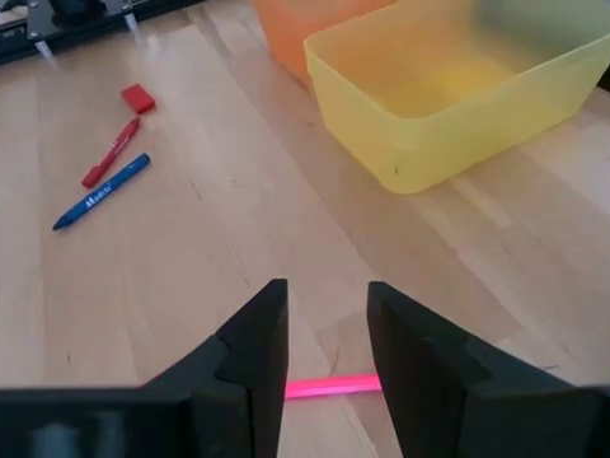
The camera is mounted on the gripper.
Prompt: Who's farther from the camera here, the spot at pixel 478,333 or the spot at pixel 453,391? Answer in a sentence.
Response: Seen from the camera, of the spot at pixel 478,333 and the spot at pixel 453,391 the further one is the spot at pixel 478,333.

